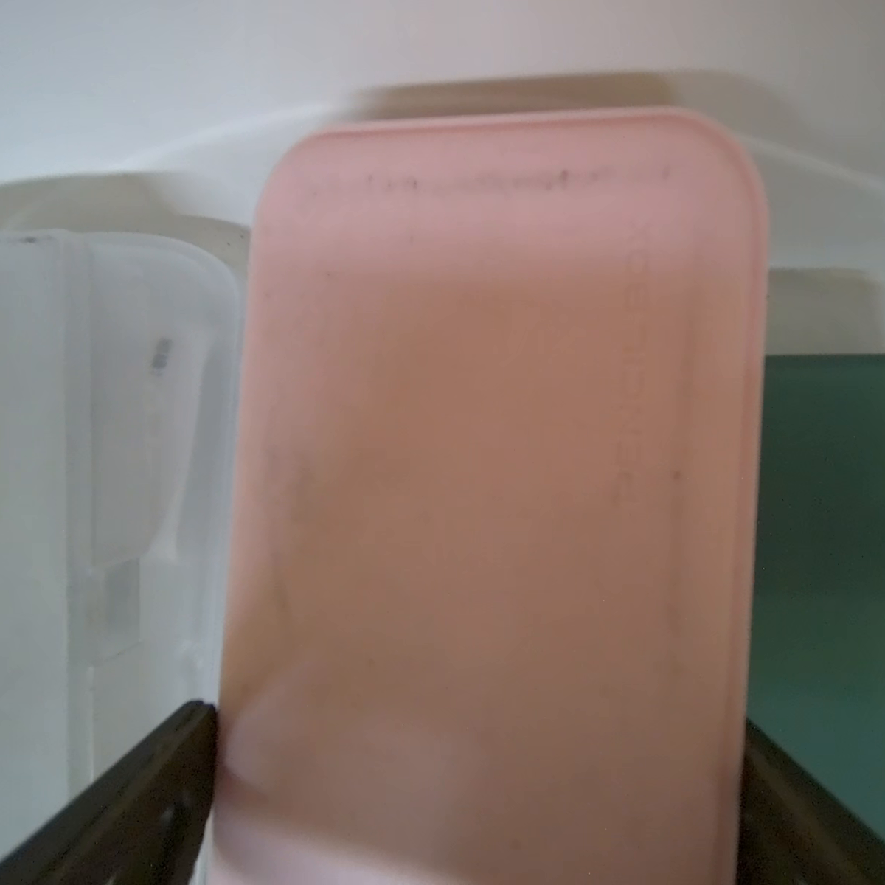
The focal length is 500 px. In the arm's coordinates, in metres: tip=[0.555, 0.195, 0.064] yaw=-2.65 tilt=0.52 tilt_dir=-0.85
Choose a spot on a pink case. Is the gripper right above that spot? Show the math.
Pink case: pixel (485, 665)
Where the gripper would land: (447, 728)
Gap right in the picture ≈ 0.008 m
Gap up in the picture ≈ 0.015 m
Picture right, in the arm's axes = (cos(yaw), sin(yaw)) = (cos(-2.65), sin(-2.65)) = (-0.882, -0.472)
Picture up, in the arm's axes = (-sin(yaw), cos(yaw)) = (0.472, -0.882)
Move = gap right × picture right + gap up × picture up = 0.008 × (-0.882, -0.472) + 0.015 × (0.472, -0.882) = (0.000, -0.017) m
New position = tip + move = (0.555, 0.195) + (0.000, -0.017) = (0.555, 0.178) m
Distance to move = √(0.000² + (-0.017)²) = 0.017 m
Lined up (within 0.02 m)? 0.017 < 0.02, so yes
